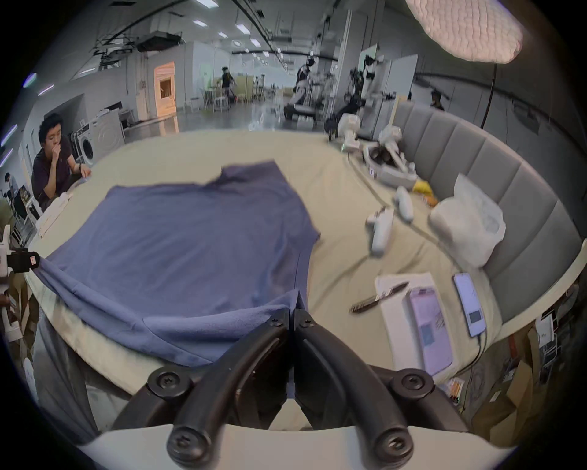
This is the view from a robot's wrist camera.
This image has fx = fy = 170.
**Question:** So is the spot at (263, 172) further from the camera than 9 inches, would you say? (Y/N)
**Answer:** Y

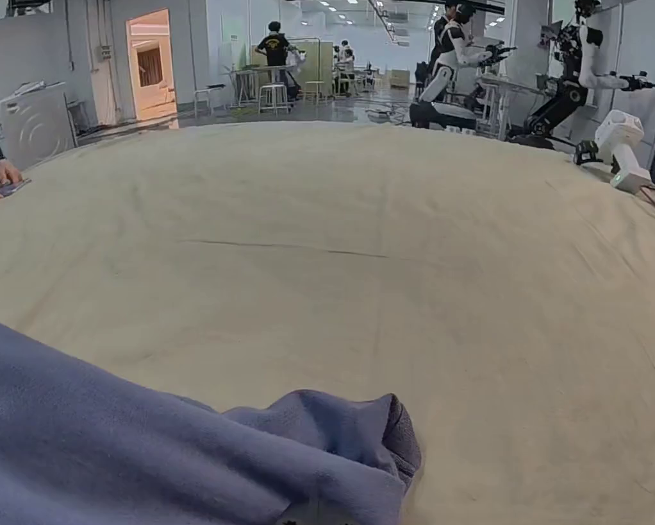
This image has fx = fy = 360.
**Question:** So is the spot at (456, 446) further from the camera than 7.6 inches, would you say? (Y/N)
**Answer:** N

